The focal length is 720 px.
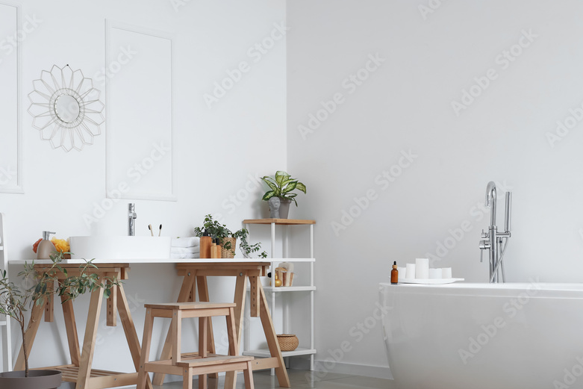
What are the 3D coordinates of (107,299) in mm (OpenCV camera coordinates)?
(-937, 533, 3679)

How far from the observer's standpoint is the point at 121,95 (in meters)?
4.37

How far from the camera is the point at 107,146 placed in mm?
4272

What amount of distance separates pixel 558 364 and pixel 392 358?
34.4 inches

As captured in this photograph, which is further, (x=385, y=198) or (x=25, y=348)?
(x=385, y=198)

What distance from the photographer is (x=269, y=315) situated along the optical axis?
13.7 ft

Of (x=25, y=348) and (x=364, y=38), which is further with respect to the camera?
(x=364, y=38)

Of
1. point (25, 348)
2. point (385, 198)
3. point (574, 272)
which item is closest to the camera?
point (25, 348)

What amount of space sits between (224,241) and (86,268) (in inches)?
43.6

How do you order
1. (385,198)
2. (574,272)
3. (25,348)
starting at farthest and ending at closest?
1. (385,198)
2. (574,272)
3. (25,348)

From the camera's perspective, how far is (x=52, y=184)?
4015 millimetres

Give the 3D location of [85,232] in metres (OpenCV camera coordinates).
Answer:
(-1.18, 0.22, 4.13)

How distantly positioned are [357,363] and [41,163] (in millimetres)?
2316

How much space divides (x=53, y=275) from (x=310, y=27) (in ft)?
8.66

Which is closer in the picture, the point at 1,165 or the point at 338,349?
the point at 1,165

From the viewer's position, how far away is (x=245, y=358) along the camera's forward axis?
3450mm

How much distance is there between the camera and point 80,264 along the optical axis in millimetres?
3515

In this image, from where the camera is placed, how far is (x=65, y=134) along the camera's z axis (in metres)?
4.11

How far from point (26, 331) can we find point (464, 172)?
2574mm

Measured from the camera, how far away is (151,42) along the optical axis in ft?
14.9

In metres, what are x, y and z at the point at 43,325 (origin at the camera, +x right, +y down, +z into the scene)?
(-1.35, 0.72, 3.93)

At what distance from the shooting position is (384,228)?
181 inches

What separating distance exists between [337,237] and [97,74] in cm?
187
